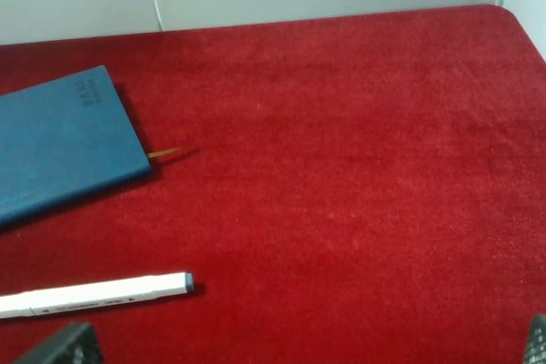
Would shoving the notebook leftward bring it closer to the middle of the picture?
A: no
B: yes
A: no
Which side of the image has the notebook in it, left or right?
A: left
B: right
A: left
